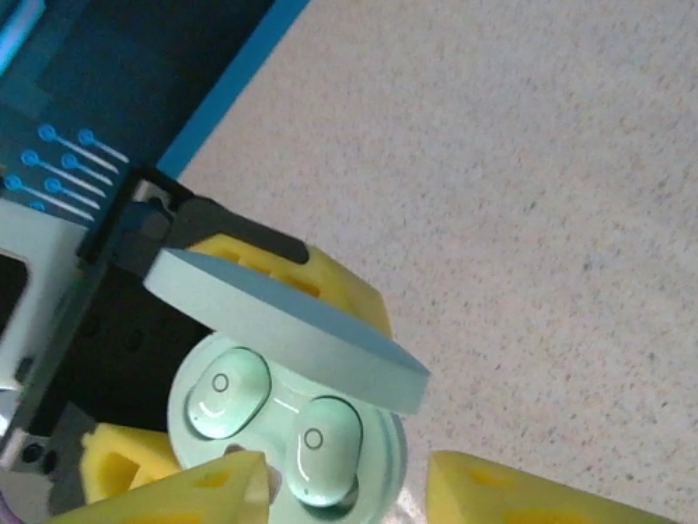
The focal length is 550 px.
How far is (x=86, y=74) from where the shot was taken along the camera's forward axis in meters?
0.631

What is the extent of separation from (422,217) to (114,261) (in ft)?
1.129

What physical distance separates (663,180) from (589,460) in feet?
0.635

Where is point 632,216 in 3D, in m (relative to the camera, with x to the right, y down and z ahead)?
(0.194, -0.031, 0.377)

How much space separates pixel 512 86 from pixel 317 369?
0.434 meters

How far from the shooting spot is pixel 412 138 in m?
0.504

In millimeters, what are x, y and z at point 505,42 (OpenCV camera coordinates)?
(136, -191, 484)

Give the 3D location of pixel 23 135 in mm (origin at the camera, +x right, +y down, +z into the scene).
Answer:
(-376, -146, 624)

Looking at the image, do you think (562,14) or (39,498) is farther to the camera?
(39,498)

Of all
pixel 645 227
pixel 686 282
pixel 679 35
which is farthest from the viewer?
pixel 679 35

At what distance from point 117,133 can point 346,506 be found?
681 millimetres

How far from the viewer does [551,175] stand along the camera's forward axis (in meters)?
0.419

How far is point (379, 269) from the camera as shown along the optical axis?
1.559ft

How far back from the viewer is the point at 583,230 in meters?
0.392

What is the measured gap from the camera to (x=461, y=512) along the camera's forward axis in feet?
0.226

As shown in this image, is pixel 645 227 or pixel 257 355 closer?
pixel 257 355

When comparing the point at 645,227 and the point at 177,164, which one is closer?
the point at 645,227

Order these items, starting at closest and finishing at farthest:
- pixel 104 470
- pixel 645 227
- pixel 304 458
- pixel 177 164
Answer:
pixel 304 458, pixel 104 470, pixel 645 227, pixel 177 164

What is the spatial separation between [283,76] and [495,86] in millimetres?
266

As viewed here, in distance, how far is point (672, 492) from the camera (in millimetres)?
313

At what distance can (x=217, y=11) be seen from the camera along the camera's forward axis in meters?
0.681

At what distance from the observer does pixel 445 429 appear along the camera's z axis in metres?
0.396

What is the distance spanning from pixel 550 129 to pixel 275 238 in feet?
1.168
